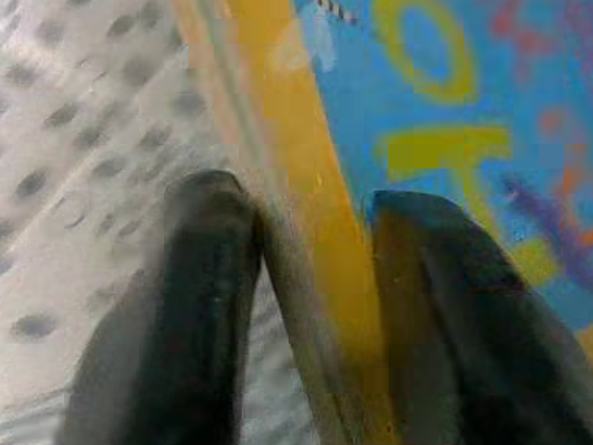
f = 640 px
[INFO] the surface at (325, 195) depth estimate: 9.7cm
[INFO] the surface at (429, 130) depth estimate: 13.3cm
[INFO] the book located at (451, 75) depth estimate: 14.3cm
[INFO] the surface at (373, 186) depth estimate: 12.6cm
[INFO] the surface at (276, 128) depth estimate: 10.0cm
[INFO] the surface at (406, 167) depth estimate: 12.8cm
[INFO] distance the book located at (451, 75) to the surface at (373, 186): 3.7cm
